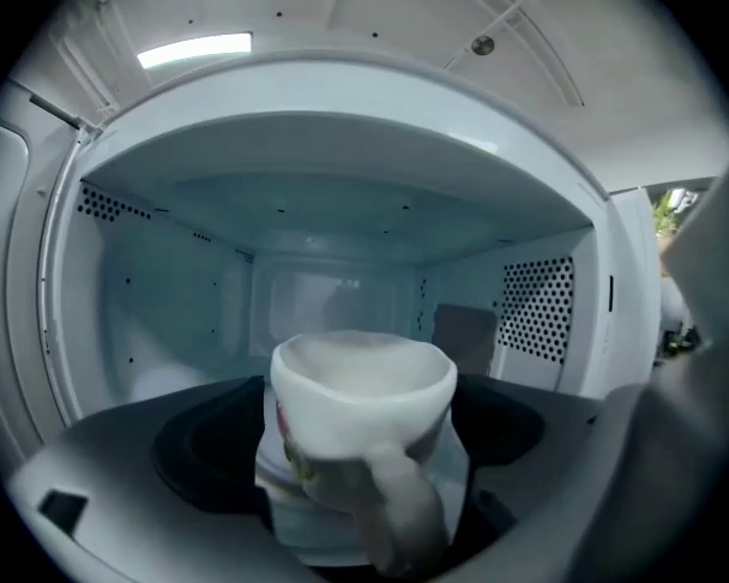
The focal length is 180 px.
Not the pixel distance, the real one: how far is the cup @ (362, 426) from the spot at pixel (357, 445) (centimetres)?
Approx. 1.3 cm

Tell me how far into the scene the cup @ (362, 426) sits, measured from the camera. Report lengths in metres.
Approx. 0.063 m

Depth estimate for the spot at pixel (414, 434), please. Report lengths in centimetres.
Approx. 6.8 cm

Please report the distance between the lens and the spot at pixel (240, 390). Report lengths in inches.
Approx. 2.8 in

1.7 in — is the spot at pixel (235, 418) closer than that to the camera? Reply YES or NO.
NO

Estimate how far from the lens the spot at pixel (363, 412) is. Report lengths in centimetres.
Approx. 6.3 cm

